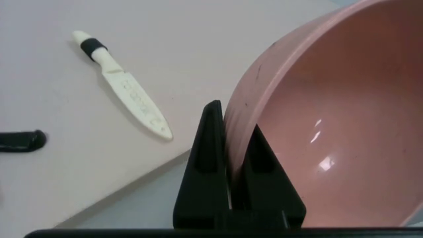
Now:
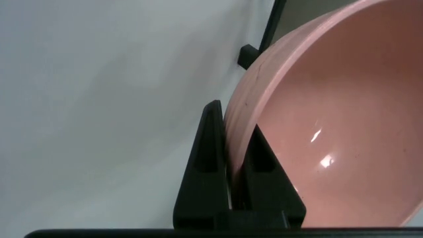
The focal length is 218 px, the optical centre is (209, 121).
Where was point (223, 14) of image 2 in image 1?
hidden
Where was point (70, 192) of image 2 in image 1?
out of view
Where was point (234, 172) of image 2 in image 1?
on the gripper
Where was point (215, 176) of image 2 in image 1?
on the gripper
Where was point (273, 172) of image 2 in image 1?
on the gripper
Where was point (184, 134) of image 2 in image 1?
hidden
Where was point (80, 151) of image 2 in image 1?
out of view
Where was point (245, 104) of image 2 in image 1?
on the gripper
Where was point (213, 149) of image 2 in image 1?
on the gripper
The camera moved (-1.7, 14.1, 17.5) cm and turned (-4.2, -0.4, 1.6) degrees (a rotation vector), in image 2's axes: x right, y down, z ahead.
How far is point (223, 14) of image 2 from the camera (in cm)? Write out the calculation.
Same point in image 1: hidden, so can't triangulate
Depth by eye ~ 17.9 cm
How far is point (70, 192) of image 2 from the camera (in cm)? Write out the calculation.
Same point in image 1: out of view, so can't triangulate
Depth by eye ~ 19.4 cm
